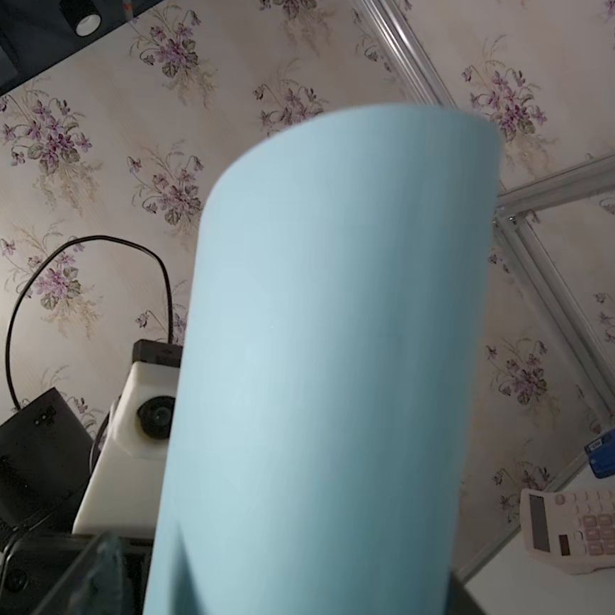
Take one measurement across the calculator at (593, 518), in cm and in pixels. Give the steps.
True size: about 11.0 cm
Opposite edges: (592, 486), (595, 569)
Size in pixels = sqrt((595 - 592)^2 + (569 - 486)^2) = 83 px
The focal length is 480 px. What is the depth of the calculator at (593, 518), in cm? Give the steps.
Depth = focal length * true size / size in pixels = 480 * 11.0 / 83 = 63.6 cm
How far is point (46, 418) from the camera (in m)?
0.270
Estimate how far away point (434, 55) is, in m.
0.768
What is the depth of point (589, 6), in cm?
54.6
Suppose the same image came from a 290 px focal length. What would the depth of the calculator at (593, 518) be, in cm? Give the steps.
Depth = focal length * true size / size in pixels = 290 * 11.0 / 83 = 38.4 cm
